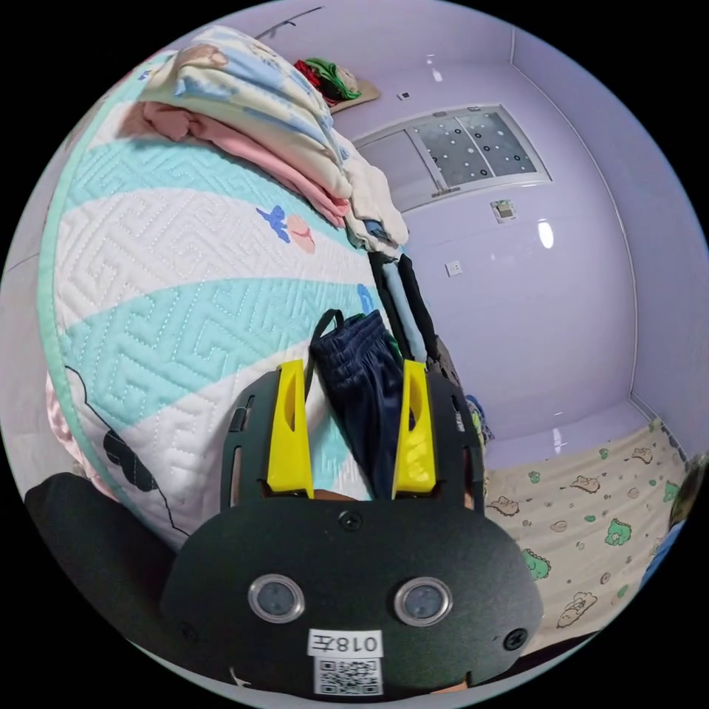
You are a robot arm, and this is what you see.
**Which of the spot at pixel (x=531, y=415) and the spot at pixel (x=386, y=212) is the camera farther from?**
The spot at pixel (x=531, y=415).

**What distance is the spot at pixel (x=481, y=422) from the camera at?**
About 1.74 m.

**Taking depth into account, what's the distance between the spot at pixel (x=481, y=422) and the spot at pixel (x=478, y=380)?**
About 0.41 m.

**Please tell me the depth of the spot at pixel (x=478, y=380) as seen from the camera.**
About 1.78 m.

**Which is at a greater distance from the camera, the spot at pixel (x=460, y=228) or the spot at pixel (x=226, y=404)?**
The spot at pixel (x=460, y=228).

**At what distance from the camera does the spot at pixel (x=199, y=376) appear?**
About 0.12 m.

